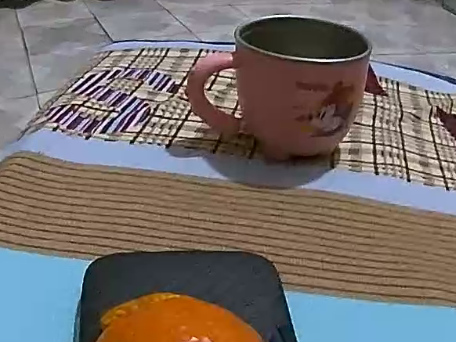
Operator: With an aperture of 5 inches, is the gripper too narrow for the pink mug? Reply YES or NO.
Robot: NO
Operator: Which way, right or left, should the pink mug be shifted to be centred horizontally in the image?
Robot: left
